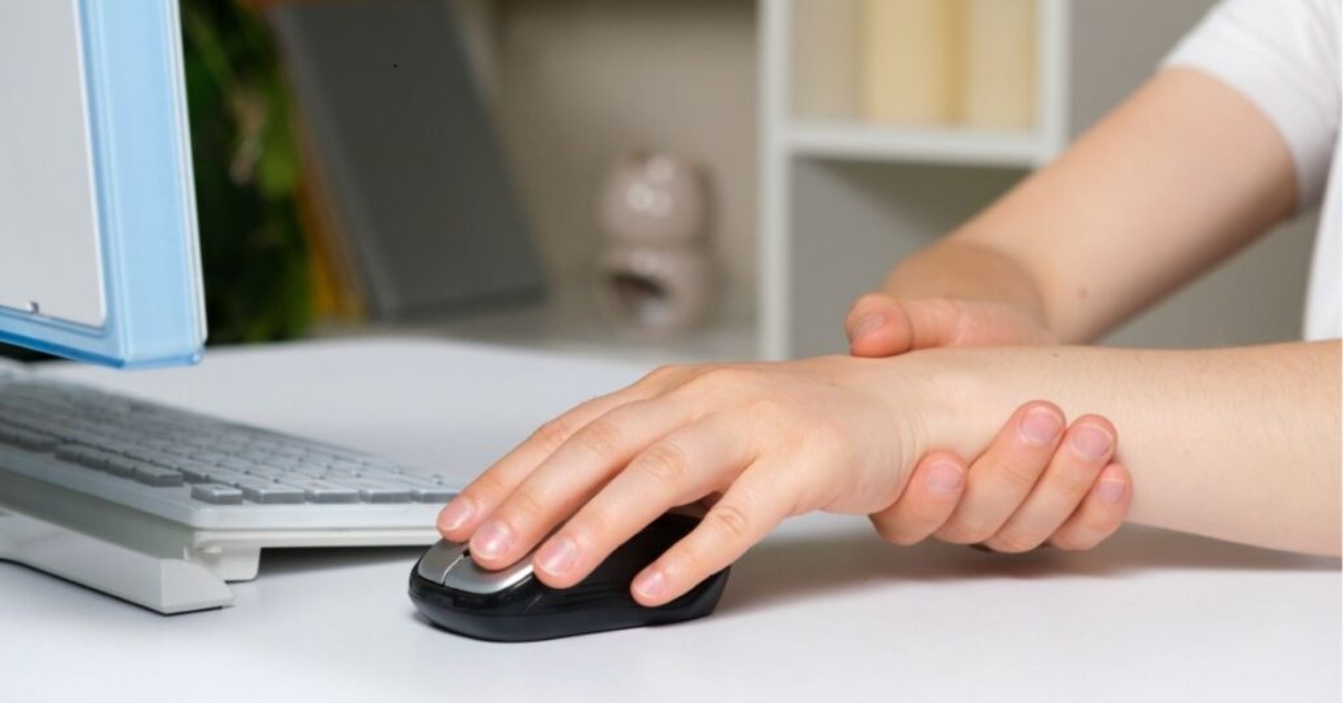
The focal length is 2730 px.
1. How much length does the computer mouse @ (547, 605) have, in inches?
3.7 inches
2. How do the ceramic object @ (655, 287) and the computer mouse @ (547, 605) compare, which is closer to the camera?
the computer mouse
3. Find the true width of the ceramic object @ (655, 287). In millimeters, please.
89 millimeters
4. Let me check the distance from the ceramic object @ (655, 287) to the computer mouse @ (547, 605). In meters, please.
1.324 meters
